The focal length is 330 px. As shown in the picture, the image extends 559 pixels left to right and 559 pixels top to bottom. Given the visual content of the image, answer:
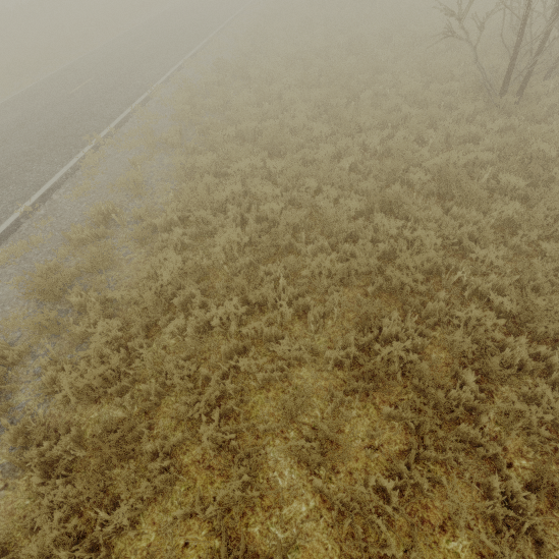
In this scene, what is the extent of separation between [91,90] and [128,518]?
15421 mm

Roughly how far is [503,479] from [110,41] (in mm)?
26448

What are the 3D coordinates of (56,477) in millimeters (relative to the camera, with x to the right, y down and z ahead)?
(-2780, 2457, 4063)

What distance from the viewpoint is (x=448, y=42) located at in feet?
39.0

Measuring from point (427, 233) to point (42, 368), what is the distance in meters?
6.46

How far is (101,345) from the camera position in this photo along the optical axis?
194 inches

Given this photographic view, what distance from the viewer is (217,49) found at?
16065 mm

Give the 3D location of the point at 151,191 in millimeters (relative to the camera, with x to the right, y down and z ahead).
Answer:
(-3232, -2209, 8094)

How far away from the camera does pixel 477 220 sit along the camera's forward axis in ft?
19.7

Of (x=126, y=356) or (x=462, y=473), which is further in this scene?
(x=126, y=356)

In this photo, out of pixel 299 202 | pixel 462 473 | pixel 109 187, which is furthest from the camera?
pixel 109 187

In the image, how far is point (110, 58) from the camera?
53.4 ft

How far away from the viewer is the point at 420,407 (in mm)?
4296

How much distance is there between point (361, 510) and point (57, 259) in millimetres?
6913

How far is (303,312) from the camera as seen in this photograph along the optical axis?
5458mm

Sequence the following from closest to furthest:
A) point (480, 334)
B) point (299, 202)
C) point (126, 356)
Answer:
point (480, 334) < point (126, 356) < point (299, 202)

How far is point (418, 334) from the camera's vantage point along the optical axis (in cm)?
487

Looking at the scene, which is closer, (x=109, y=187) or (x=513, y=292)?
(x=513, y=292)

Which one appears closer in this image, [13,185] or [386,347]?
[386,347]

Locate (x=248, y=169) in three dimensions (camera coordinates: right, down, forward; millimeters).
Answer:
(-739, -2650, 7766)

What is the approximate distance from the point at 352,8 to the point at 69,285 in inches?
778

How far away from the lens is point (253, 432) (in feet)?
14.1

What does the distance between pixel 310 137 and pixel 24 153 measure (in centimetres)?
878
